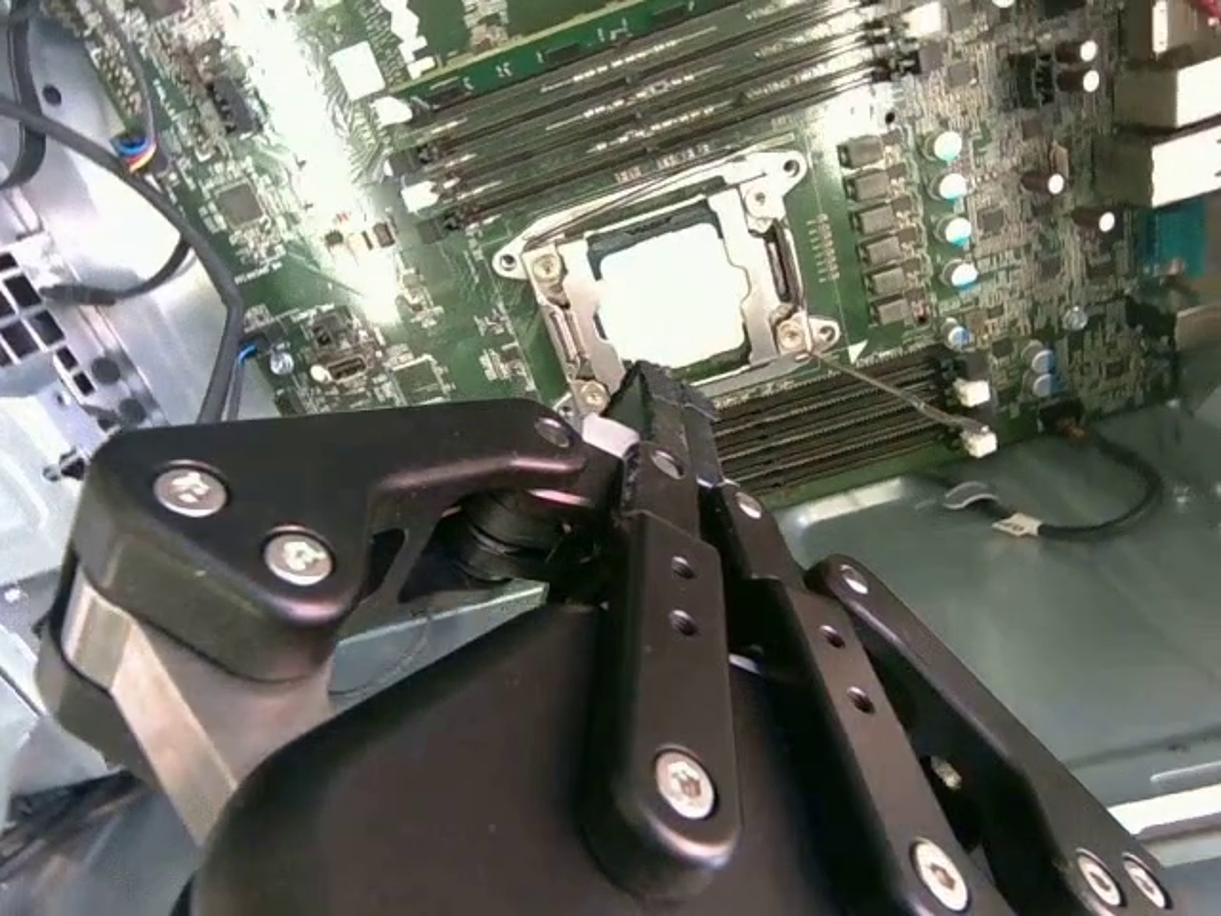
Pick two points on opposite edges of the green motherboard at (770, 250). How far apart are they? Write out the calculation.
True size ≈ 29.9 cm
Endpoints: (222, 250), (1138, 250)
Apparent size = 1138 - 222 = 916 px
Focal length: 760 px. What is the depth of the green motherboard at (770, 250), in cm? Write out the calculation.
Depth = focal length * true size / apparent size = 760 * 29.9 / 916 = 24.8 cm
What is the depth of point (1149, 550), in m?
0.216
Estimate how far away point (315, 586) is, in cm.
6.7
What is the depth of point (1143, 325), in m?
0.247
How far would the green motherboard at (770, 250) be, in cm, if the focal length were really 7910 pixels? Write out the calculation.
Depth = focal length * true size / apparent size = 7910 * 29.9 / 916 = 258.2 cm
